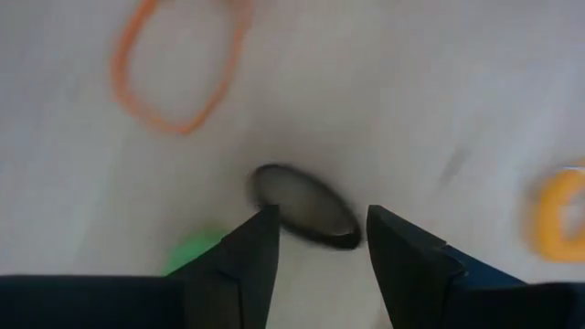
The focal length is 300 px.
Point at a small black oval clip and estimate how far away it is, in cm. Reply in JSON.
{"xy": [306, 209], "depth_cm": 13.8}
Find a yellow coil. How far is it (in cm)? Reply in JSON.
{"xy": [558, 219], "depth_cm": 15.3}
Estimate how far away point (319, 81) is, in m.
0.13
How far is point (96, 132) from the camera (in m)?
0.12
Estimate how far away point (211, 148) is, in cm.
13.1
